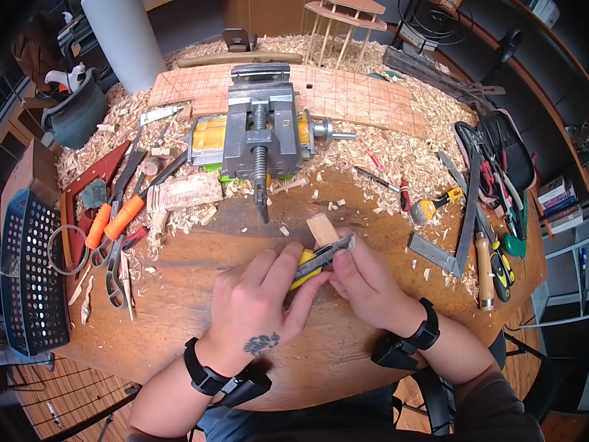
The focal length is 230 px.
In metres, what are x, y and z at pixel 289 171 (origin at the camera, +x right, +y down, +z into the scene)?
(-0.006, -0.059, 0.264)

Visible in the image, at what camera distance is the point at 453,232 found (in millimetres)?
334

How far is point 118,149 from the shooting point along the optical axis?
317mm

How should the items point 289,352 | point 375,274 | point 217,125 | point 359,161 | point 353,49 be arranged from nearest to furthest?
point 375,274
point 289,352
point 217,125
point 359,161
point 353,49

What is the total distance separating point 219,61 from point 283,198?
1.019 ft

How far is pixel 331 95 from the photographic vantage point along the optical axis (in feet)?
1.169

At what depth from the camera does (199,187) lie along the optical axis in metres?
0.302

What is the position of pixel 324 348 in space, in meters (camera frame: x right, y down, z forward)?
(0.040, 0.169, 0.268)

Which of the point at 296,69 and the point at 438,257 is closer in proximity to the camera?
the point at 438,257

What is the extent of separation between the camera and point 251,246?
0.302 meters

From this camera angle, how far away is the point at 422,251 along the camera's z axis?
31.2cm

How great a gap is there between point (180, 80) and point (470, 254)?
637 mm

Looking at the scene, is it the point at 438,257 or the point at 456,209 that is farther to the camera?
the point at 456,209

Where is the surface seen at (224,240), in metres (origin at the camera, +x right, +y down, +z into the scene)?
(-0.097, 0.027, 0.303)

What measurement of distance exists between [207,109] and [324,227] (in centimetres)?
30.3

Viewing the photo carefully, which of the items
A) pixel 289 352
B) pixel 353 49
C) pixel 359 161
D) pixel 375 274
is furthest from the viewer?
pixel 353 49

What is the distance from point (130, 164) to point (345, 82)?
412 mm

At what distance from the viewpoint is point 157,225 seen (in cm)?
28.3

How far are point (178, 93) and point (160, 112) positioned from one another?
4.9 cm

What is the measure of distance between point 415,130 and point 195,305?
1.561 feet

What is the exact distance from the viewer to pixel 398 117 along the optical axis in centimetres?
36.4

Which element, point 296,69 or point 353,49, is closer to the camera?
point 296,69

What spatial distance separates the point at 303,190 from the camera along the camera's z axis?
330 millimetres
